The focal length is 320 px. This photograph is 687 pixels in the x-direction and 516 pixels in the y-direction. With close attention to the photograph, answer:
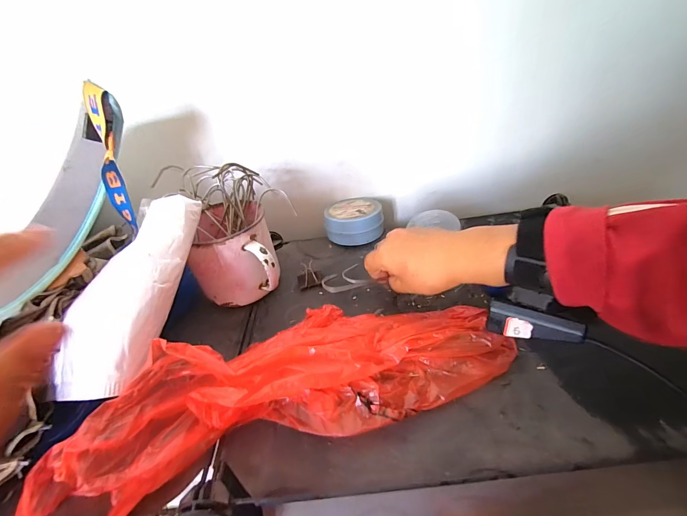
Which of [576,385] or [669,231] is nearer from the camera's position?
[669,231]

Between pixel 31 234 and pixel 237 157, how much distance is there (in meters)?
0.396

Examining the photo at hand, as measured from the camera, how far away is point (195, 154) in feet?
1.586

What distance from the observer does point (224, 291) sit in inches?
15.27

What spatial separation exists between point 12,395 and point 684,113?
86.2cm

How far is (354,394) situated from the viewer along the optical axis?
0.273 metres

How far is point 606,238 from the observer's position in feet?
0.679

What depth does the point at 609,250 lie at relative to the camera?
0.672 ft

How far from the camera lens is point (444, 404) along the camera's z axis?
0.930 feet

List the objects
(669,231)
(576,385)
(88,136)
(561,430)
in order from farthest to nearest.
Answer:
(88,136) → (576,385) → (561,430) → (669,231)

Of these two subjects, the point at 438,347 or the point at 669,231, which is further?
the point at 438,347

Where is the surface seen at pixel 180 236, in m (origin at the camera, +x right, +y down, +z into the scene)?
(-0.159, -0.021, 0.315)

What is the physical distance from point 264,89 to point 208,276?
33.8 cm

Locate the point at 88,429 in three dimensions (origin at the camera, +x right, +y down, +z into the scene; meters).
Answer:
(-0.187, 0.126, 0.238)

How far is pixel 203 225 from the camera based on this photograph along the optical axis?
0.434 metres

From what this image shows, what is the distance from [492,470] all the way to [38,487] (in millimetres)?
339

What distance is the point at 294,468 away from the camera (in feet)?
0.835

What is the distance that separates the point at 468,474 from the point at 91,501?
285mm

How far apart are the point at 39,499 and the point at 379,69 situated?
658 mm

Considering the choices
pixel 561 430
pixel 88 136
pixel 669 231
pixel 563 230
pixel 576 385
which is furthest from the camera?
pixel 88 136

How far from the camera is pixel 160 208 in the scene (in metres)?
0.321

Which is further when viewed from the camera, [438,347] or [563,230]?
[438,347]

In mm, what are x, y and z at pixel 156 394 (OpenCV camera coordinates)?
(-154, 112, 266)
